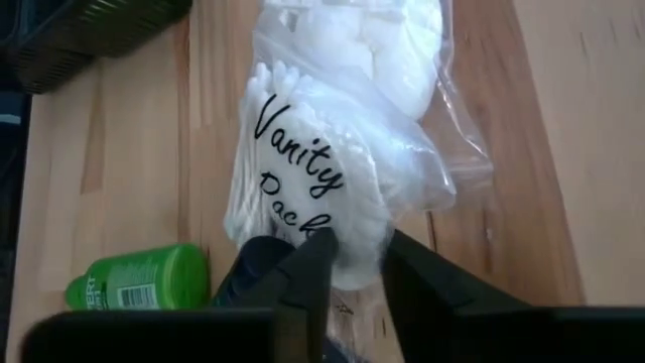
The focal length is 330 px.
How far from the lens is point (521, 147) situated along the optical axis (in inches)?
4.41

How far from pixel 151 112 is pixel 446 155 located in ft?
0.635

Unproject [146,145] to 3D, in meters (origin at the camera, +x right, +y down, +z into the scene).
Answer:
(-0.122, -0.024, 0.216)

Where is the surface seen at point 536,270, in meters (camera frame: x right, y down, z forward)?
(0.067, 0.029, 0.105)

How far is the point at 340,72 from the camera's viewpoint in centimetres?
11.4

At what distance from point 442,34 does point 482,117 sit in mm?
39

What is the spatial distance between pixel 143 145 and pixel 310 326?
0.204 m

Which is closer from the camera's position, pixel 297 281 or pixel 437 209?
pixel 297 281

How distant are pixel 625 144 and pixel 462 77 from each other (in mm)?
55

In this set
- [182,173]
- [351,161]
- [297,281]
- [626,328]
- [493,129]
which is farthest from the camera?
[182,173]

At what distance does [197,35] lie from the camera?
0.680ft

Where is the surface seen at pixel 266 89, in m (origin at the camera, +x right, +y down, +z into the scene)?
(-0.021, -0.032, 0.111)

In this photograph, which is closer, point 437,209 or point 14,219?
point 437,209

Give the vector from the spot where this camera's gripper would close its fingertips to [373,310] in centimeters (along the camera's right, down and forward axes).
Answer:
(0.7, 3.2, 1.9)

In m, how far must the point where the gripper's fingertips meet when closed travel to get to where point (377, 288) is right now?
0.032

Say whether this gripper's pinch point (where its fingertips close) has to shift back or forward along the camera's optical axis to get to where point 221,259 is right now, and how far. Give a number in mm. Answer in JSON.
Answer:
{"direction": "forward", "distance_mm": 61}

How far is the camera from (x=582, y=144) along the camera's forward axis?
0.104 m

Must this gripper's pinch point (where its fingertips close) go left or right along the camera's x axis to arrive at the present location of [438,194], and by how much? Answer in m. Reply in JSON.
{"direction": "right", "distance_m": 0.028}

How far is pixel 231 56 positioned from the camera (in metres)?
0.189

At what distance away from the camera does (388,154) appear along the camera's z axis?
0.097m

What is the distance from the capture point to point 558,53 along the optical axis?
11.1cm

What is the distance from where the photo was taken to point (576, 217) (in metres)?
0.102

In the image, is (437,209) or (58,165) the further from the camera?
(58,165)

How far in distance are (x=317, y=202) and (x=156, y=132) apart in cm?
16.1

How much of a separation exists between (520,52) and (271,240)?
0.362 ft

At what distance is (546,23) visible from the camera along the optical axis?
0.373 feet

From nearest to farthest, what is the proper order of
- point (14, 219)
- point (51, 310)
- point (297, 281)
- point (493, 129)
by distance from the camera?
point (297, 281) → point (493, 129) → point (51, 310) → point (14, 219)
